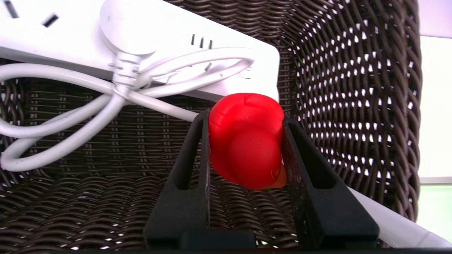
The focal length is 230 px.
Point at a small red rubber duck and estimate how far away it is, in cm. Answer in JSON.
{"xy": [247, 140], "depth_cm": 9.8}
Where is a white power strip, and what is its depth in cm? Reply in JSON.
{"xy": [70, 42], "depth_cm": 11.2}
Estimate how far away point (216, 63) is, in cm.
14.5
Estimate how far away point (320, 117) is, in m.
0.190
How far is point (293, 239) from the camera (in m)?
0.136
